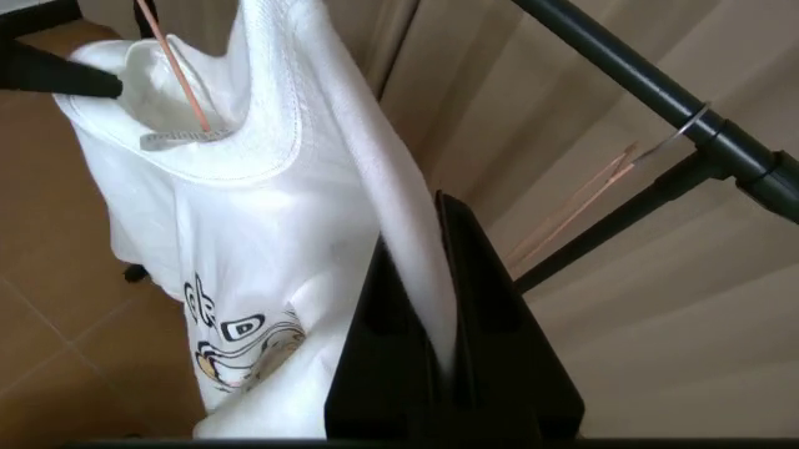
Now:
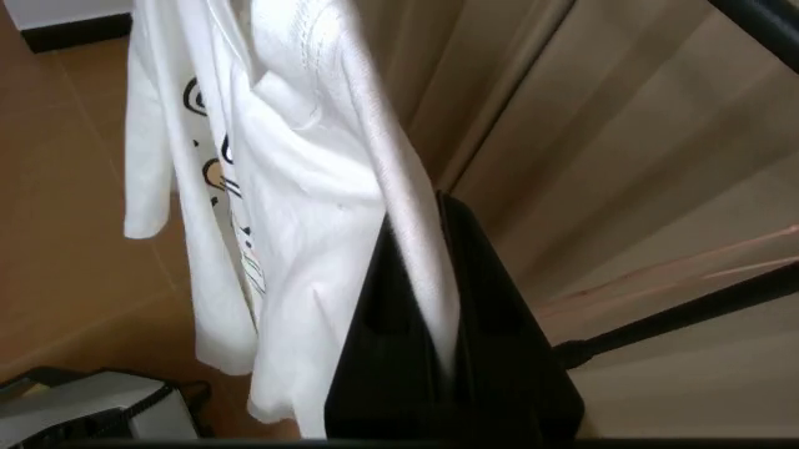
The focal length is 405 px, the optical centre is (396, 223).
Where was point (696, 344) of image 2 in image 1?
[587, 263]
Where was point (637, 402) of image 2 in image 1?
[553, 322]
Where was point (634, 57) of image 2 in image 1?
[492, 23]
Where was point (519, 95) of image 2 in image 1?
[398, 69]
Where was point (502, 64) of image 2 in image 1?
[376, 41]
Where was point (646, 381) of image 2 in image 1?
[556, 303]
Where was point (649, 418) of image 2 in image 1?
[565, 333]
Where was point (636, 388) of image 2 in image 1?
[549, 311]
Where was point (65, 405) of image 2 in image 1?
out of view
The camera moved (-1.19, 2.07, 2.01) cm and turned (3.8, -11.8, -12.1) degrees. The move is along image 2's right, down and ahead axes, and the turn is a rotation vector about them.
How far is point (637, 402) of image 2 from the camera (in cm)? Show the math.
Match in image 1: (553, 322)
Lens distortion: small
Corrected for the turn = (553, 322) rotated by (-3.8, 11.8, 12.1) degrees = (631, 408)
Shift in x = 631 - 637 = -6 px, too small to triangulate
Depth ~ 109.0 cm
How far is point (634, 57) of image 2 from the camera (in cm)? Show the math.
Match in image 1: (492, 23)
Lens distortion: small
Corrected for the turn = (492, 23) rotated by (-3.8, 11.8, 12.1) degrees = (622, 75)
Shift in y = 75 - 57 = 18 px
Pixels from centre = 75 - 223 = -148 px
Depth = (focal length * move down - pixels from centre * move ahead) / shift = (405 * 2.07 - (-148) * 2.01) / 18 = (838.35 - (-297.48)) / 18 = 1135.83 / 18 = 63.1 cm
